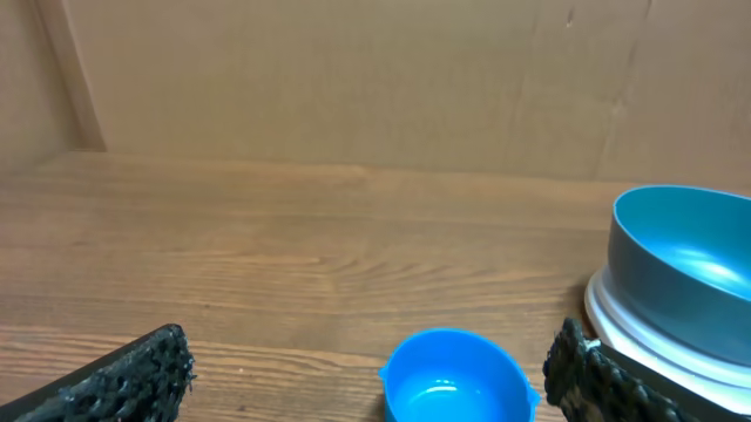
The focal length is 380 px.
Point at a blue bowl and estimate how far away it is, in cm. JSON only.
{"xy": [454, 380], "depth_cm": 26.8}
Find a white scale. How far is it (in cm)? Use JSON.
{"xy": [716, 379], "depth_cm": 25.5}
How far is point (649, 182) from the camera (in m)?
0.60
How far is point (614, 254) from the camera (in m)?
0.30
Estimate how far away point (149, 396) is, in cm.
8.2
